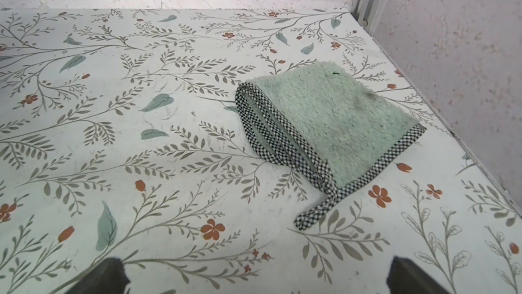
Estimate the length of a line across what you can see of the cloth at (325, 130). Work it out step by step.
Actual size ≈ 12.6 cm
Edge pixels: (282, 74), (366, 184)
Size in the image = √((366 - 282)² + (184 - 74)²) = 138 px
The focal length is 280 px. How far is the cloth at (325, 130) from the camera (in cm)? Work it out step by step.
Depth = focal length × actual size / size in the image = 280 × 12.6 / 138 = 25.6 cm
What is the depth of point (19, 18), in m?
0.358
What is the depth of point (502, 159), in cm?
28.5
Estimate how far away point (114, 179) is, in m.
0.205
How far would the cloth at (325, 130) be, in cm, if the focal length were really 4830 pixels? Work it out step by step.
Depth = focal length × actual size / size in the image = 4830 × 12.6 / 138 = 441.0 cm
